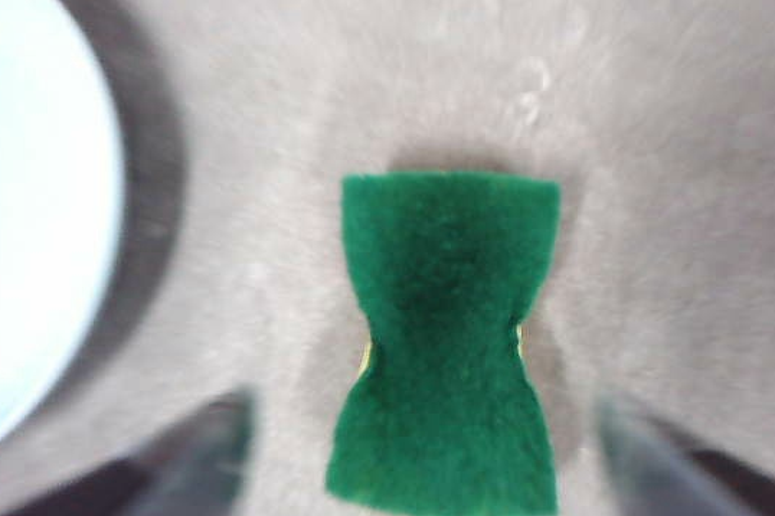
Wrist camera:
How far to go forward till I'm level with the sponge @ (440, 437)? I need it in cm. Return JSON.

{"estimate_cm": 3.9}

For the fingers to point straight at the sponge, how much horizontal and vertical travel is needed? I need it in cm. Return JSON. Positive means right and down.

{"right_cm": 0.4, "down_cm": 3.7}

